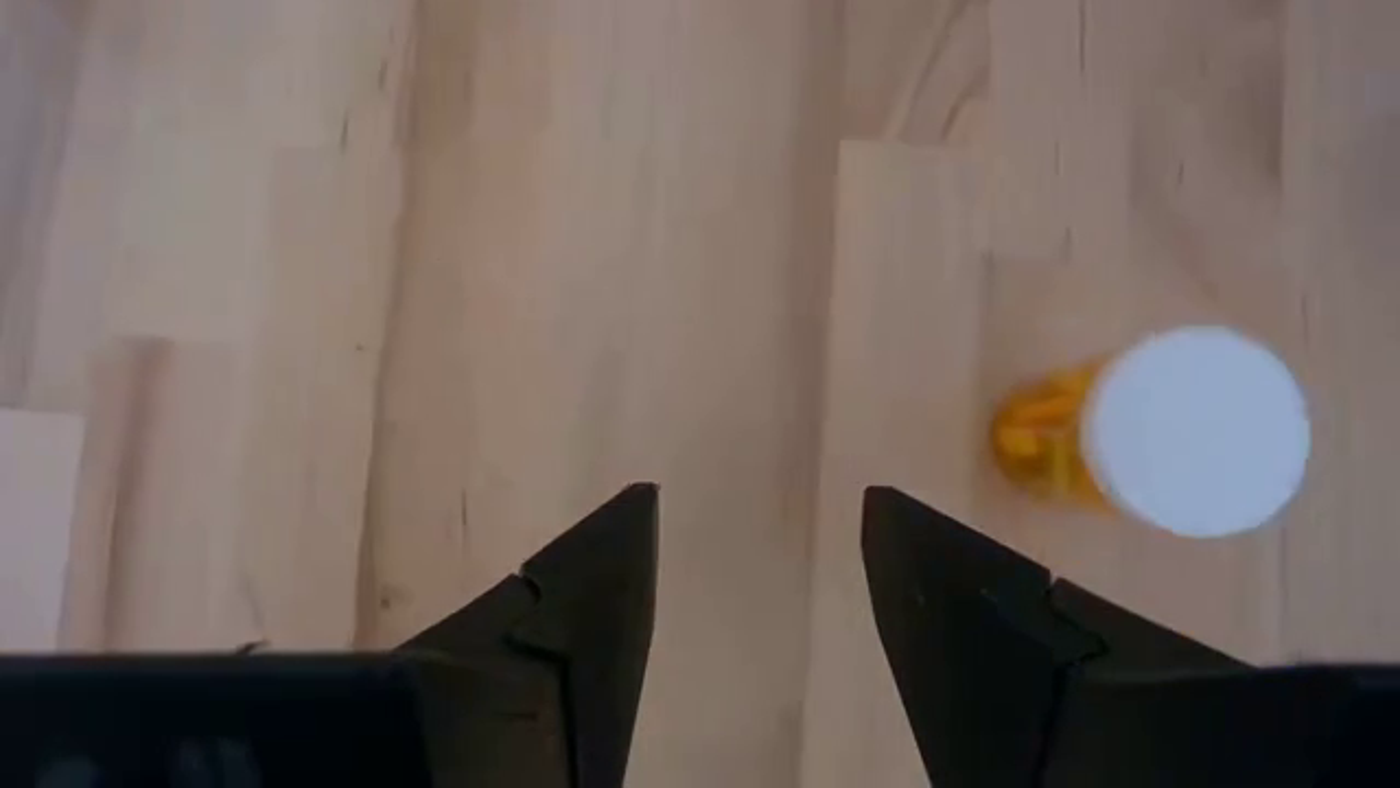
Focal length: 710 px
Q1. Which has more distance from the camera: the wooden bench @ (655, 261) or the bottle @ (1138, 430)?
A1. I'd go with the wooden bench.

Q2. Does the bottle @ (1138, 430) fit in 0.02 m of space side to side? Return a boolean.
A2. false

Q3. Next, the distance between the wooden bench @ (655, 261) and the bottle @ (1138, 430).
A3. approx 5.5 in

